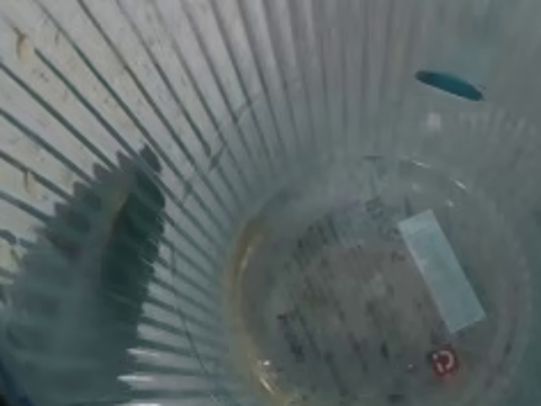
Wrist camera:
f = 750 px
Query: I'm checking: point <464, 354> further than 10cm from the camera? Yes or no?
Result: yes
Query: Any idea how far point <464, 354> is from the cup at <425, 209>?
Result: ~3.0cm
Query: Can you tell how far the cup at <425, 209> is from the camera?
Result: ~15.3cm
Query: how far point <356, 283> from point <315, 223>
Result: ~1.5cm
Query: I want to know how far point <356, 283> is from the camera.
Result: ~15.2cm
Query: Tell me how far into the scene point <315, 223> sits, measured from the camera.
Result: ~15.4cm
